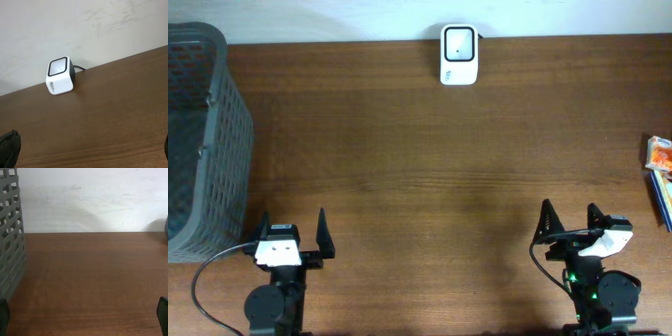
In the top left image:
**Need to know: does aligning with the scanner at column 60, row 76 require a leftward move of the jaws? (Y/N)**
Y

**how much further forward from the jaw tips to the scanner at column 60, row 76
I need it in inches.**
The remaining forward travel before the fingers are even with the scanner at column 60, row 76 is 15.6 inches.

